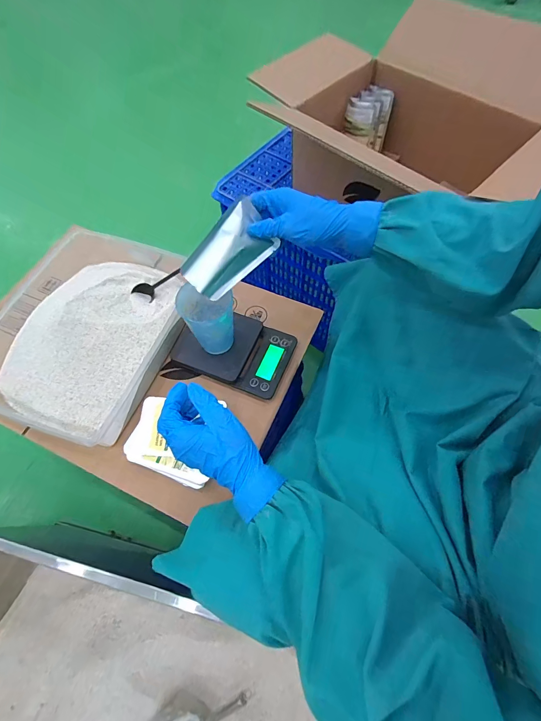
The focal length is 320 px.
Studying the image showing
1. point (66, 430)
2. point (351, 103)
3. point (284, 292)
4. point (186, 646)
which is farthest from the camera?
point (284, 292)

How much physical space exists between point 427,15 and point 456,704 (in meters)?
0.987

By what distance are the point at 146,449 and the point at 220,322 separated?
8.51 inches

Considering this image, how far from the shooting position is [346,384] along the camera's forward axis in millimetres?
535

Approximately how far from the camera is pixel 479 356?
0.450 metres

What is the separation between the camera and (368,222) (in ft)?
1.246

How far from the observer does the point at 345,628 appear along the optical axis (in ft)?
0.911

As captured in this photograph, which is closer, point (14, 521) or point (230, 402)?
point (230, 402)

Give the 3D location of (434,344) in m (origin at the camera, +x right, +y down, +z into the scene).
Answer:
(0.244, -0.023, 0.484)

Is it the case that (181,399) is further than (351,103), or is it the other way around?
(351,103)

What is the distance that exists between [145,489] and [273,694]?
0.435 meters

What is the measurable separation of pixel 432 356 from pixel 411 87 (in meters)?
0.596

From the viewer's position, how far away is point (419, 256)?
35.9cm

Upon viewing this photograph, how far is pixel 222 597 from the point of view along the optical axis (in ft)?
1.135

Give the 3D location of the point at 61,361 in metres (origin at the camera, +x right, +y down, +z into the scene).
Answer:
(-0.336, 0.003, 0.521)

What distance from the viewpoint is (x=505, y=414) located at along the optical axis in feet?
1.372

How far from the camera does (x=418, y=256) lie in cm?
36.0

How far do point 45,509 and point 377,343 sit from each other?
1.339m

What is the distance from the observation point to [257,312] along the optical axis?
2.035 ft

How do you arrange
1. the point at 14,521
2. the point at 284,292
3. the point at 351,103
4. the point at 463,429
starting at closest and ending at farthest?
the point at 463,429, the point at 351,103, the point at 284,292, the point at 14,521

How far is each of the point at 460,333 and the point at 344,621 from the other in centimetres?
38.4

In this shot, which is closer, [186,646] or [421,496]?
[421,496]

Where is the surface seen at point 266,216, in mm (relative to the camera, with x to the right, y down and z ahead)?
(-5, -185, 424)
